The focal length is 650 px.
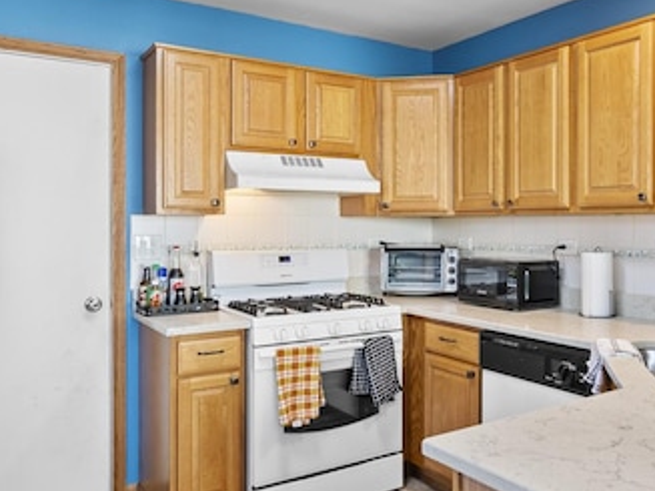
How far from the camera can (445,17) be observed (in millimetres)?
3592

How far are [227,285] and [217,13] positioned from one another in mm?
1471

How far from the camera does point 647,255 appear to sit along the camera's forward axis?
2882mm

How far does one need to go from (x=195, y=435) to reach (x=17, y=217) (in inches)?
50.1

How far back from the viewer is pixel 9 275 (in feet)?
10.5

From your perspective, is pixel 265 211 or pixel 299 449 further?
pixel 265 211

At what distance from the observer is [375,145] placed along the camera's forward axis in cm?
375

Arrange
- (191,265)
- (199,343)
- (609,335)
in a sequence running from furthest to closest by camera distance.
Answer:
(191,265) → (199,343) → (609,335)

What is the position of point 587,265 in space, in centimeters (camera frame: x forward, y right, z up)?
(293, 124, -10)

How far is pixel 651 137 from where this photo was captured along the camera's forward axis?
2516mm

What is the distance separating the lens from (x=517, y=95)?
322 centimetres

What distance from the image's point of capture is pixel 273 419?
3.02 m

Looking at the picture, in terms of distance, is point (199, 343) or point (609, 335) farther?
point (199, 343)

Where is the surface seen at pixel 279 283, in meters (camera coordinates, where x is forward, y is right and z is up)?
(3.72, -0.25, -0.21)

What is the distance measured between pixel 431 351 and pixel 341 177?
1052 mm

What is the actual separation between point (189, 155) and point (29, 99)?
0.73 meters

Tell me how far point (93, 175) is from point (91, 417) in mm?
1157

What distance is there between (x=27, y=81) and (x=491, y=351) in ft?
8.03

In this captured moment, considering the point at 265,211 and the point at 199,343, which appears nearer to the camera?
the point at 199,343

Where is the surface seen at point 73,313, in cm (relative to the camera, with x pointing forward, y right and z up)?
(331, -116, -31)

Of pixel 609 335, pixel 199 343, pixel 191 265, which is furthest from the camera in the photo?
pixel 191 265

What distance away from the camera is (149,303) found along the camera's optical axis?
11.1 ft

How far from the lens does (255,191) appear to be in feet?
12.2
